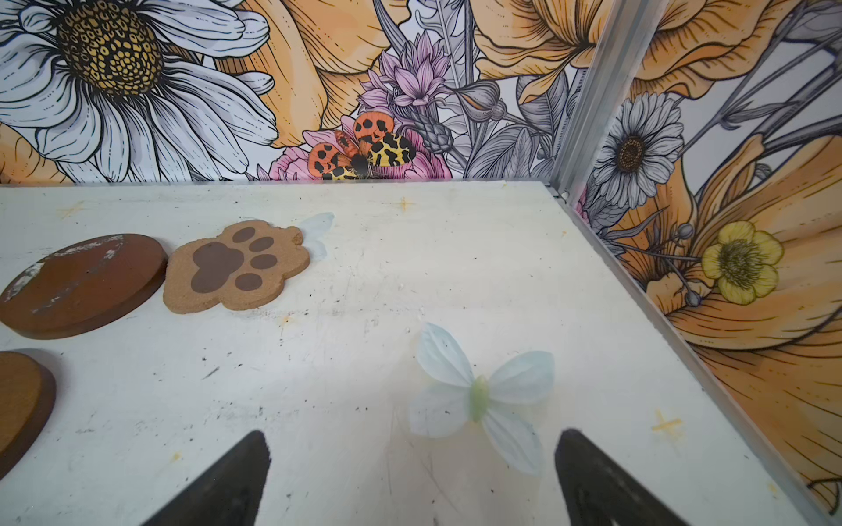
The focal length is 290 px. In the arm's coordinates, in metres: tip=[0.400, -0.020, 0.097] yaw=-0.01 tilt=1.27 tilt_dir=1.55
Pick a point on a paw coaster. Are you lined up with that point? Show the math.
Paw coaster: pixel (232, 269)
Where the gripper would land if lowered straight down: (405, 511)
Error right in the image ≈ -0.160 m
Error up in the image ≈ 0.169 m
Image right, in the arm's axes = (cos(yaw), sin(yaw)) = (cos(-0.01), sin(-0.01)) = (1.000, -0.010)
Image up, in the arm's axes = (-sin(yaw), cos(yaw)) = (0.010, 1.000)
Move = error right × image right + error up × image up = -0.160 × (1.000, -0.010) + 0.169 × (0.010, 1.000) = (-0.158, 0.171) m
Target = tip + move = (0.400, -0.020) + (-0.158, 0.171) = (0.242, 0.151) m
Distance to move = √((-0.158)² + 0.171²) = 0.233 m
Lined up (within 0.02 m)? 0.233 ≥ 0.02, so no
